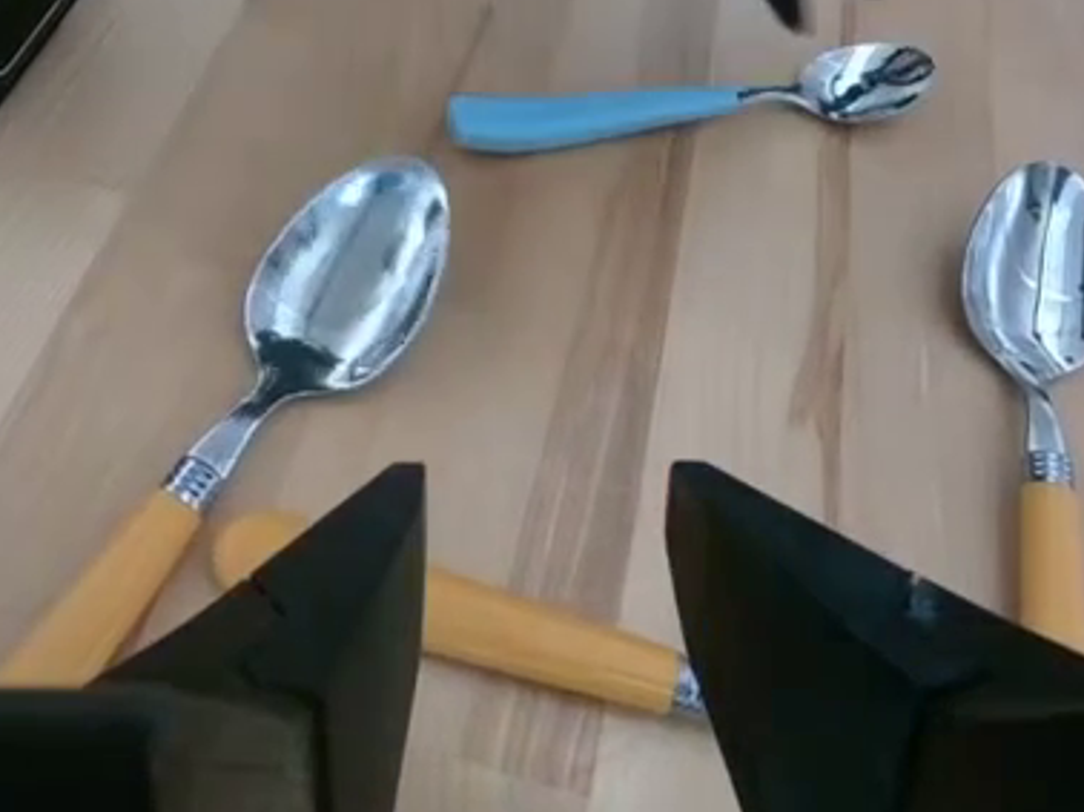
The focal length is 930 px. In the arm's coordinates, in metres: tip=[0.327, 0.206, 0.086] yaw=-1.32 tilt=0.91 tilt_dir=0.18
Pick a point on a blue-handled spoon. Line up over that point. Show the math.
Blue-handled spoon: at (681, 110)
Spot straight below the gripper: (478, 651)
Error right in the image ~ 0.060 m
Error up in the image ~ 0.153 m
Image right, in the arm's axes = (cos(yaw), sin(yaw)) = (cos(-1.32), sin(-1.32)) = (0.248, -0.969)
Image up, in the arm's axes = (-sin(yaw), cos(yaw)) = (0.969, 0.248)
Move = error right * image right + error up * image up = 0.060 * (0.248, -0.969) + 0.153 * (0.969, 0.248) = (0.163, -0.020) m
New position = tip + move = (0.327, 0.206) + (0.163, -0.020) = (0.490, 0.186) m
Distance to move = sqrt(0.163**2 + (-0.020)**2) = 0.164 m
Already lined up (within 0.02 m)? 0.164 >= 0.02, so no
